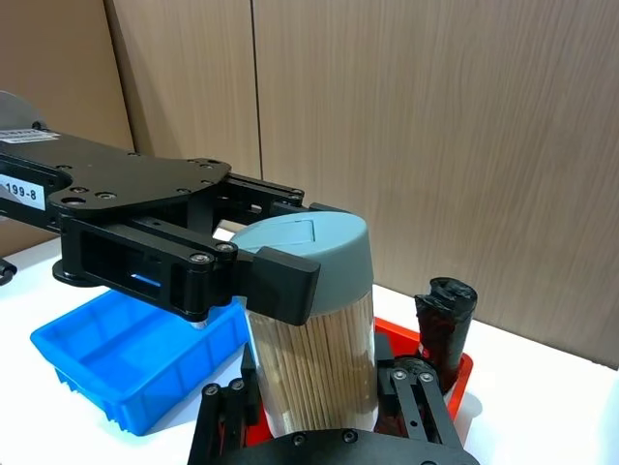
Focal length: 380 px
Distance of the spot at pixel column 365, row 378 from the lens? A rough figure will do. Answer: 5 inches
Distance of the spot at pixel column 593, row 212 from the lens? A rough figure will do. Answer: 17 inches
Distance of the spot at pixel column 408, row 148 from the lens? A rough figure will do. Answer: 21 inches
Distance of the spot at pixel column 213, row 277 from the lens? A rough figure will do. Answer: 4 inches
Distance of the spot at pixel column 551, row 182 from the lens? A rough figure will do. Answer: 18 inches
Distance of the spot at pixel column 244, row 169 from the lens? A rough figure will do. Answer: 29 inches
What depth would a depth sensor at the camera report for the spot at pixel column 183, row 423? A rough figure will do. Answer: 17 inches
